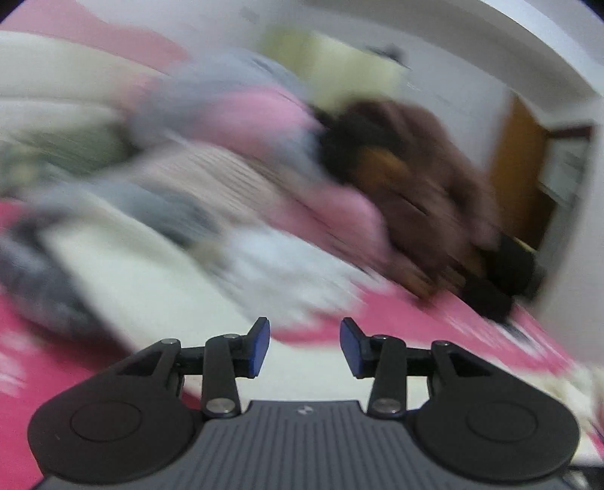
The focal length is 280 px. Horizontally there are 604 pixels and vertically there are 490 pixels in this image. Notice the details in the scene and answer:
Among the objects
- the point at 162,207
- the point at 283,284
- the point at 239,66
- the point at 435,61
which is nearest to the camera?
the point at 162,207

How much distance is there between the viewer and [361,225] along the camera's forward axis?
616 millimetres

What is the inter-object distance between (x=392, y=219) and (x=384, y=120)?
260 millimetres

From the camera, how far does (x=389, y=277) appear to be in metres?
0.727

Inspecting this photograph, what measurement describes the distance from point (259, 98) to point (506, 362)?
0.831m

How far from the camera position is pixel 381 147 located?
0.582 m

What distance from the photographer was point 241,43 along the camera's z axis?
1.448 m

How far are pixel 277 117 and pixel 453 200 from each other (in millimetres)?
581

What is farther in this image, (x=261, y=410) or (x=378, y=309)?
(x=378, y=309)

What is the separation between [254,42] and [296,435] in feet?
7.448

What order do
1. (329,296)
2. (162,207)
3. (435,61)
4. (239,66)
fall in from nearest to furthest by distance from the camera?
(162,207) < (329,296) < (239,66) < (435,61)

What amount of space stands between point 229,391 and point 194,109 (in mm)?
667

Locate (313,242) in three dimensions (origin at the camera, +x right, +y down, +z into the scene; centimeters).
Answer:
(2.2, -3.7, 63.4)

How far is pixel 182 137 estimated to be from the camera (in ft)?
1.863

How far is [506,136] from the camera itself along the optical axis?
5.681 feet

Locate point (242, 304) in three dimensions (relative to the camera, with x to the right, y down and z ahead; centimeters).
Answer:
(-6.6, 4.9, 29.8)

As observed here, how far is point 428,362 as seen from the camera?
3.53 inches

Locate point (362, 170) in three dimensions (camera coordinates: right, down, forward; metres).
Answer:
(0.130, -0.194, 0.587)

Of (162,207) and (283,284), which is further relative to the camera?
(283,284)

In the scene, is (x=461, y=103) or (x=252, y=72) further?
(x=461, y=103)

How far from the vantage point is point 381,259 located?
71.7 cm

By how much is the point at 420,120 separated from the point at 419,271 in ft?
1.303

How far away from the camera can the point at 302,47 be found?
5.658 feet
